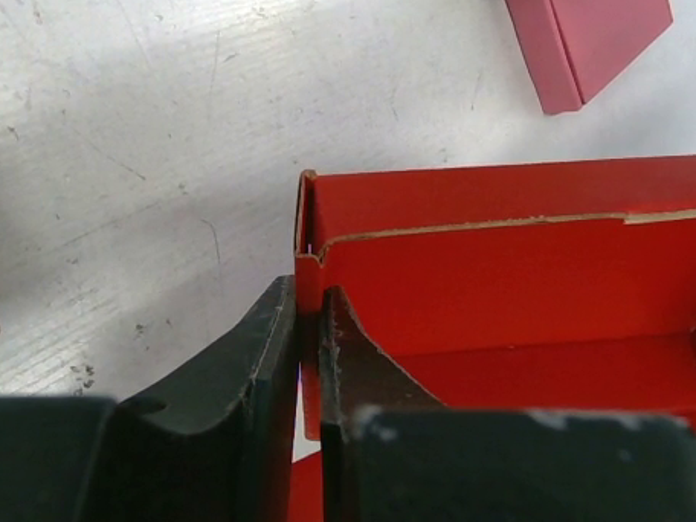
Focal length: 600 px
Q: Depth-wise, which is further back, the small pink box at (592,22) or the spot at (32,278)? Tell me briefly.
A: That's the small pink box at (592,22).
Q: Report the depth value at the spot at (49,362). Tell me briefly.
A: Somewhere near 0.216m.
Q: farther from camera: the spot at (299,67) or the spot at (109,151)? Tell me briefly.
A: Probably the spot at (299,67).
